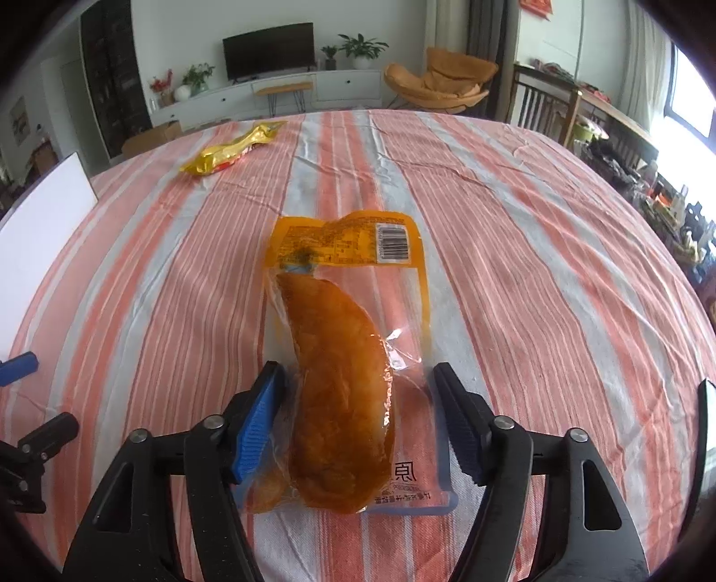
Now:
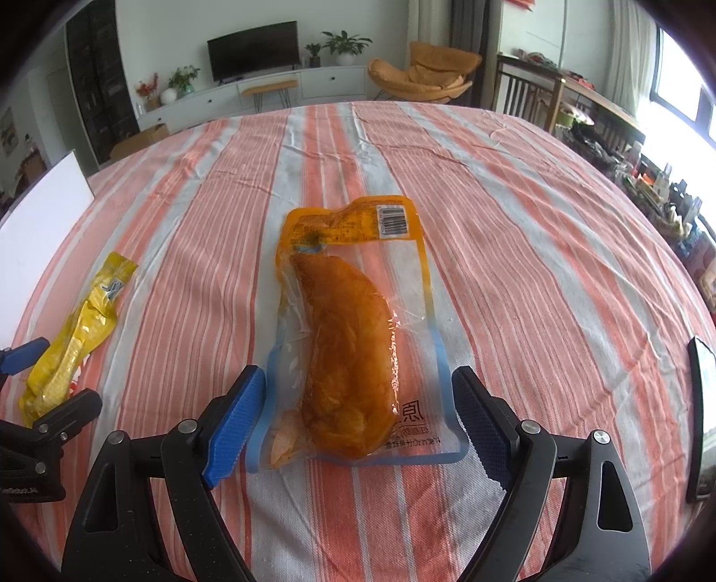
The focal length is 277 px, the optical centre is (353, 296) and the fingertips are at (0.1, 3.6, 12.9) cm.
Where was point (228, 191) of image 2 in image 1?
[236, 207]
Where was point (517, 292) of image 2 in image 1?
[543, 344]
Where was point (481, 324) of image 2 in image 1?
[505, 384]
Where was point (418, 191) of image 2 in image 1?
[442, 220]
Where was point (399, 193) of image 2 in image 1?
[406, 213]
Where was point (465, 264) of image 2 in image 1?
[492, 312]
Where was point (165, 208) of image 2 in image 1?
[168, 222]
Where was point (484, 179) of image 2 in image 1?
[511, 206]
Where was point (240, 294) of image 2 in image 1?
[243, 331]
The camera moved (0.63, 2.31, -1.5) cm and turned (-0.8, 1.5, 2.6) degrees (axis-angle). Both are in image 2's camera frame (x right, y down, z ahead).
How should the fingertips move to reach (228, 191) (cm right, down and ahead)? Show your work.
Same point in image 1: (236, 207)
Lens distortion: too large to triangulate
Depth by eye ≈ 22.4 cm
Right of the camera ≈ -11.5 cm
Down from the camera ≈ -9.7 cm
From the fingertips = (right, down, depth) - fingertips = (-11.5, -9.7, 22.4) - (0.1, 3.6, 12.9) = (-11.6, -13.3, 9.5) cm
Would closing now pinch that exact spot? no
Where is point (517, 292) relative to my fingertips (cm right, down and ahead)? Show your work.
Same point in image 1: (543, 344)
Lens distortion: too large to triangulate
Depth by eye ≈ 14.7 cm
Right of the camera ≈ 9.9 cm
Down from the camera ≈ -0.2 cm
From the fingertips = (right, down, depth) - fingertips = (9.9, -0.2, 14.7) - (0.1, 3.6, 12.9) = (9.8, -3.8, 1.8) cm
Would closing now pinch that exact spot? no
